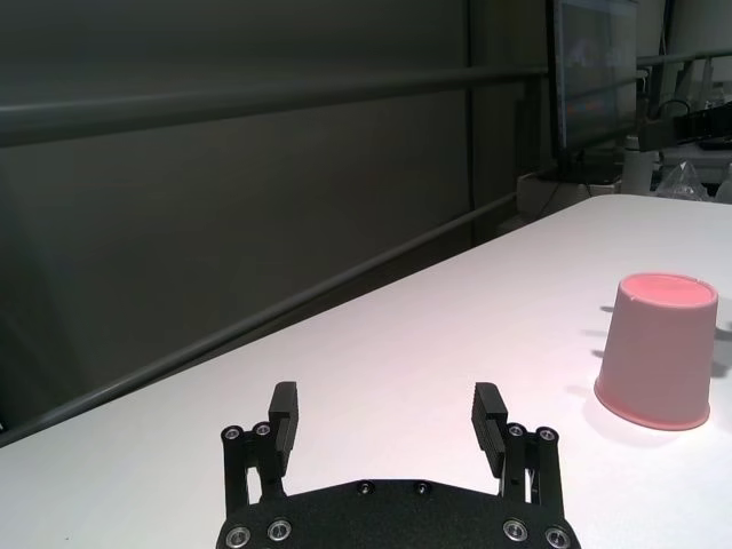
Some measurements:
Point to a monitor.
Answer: 596,70
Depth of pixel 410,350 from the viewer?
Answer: About 16 inches
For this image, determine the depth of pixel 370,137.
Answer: About 45 inches
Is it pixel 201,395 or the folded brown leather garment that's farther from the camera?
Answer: No folded brown leather garment in this image
